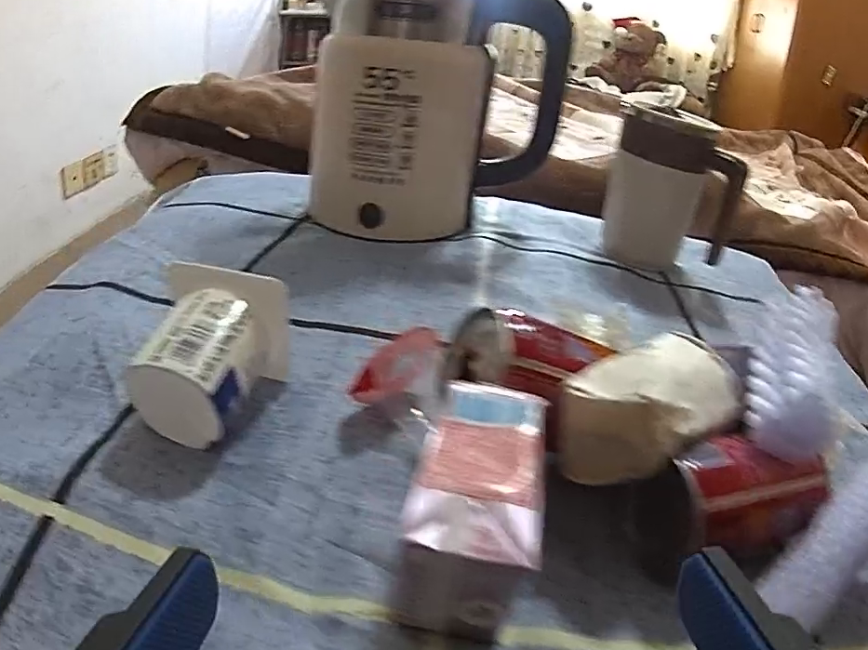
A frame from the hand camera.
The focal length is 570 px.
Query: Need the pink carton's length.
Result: about 8.2 centimetres
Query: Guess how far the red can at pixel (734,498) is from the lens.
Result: about 18.4 centimetres
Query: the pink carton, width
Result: about 3.8 centimetres
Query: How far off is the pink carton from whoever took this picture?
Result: about 15.8 centimetres
